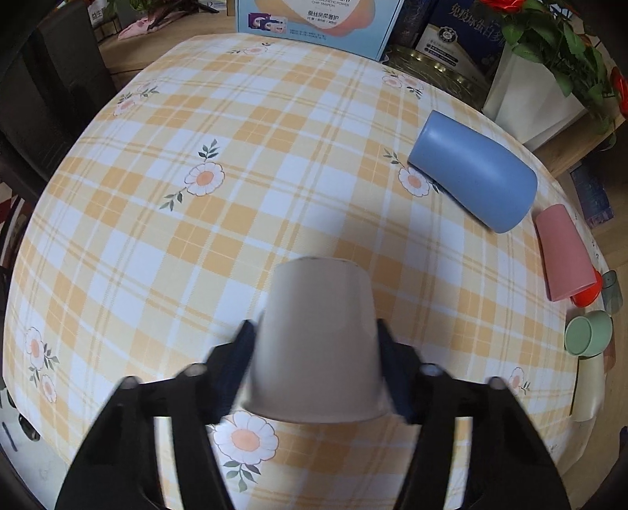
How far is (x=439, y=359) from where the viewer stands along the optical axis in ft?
0.48

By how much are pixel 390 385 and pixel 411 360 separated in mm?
13

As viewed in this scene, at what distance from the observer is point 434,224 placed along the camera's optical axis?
178mm

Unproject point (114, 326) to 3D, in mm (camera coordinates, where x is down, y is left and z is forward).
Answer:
(45, 136, 119)

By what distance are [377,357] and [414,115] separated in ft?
0.84

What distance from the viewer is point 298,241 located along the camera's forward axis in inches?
6.14

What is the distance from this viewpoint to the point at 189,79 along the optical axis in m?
0.19

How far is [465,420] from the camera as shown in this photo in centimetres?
13.5

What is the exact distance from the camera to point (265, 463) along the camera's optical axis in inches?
4.37

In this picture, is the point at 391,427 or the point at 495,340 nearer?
the point at 391,427

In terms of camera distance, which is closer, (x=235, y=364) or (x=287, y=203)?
(x=235, y=364)

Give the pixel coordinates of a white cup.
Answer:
(318, 345)

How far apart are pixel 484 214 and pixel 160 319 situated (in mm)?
252

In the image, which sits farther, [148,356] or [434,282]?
[434,282]

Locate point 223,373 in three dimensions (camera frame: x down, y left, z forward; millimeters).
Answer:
(39, 31, 73)

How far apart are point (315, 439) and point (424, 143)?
220 mm

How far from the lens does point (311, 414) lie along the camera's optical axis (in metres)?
0.07

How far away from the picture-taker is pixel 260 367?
0.09 m
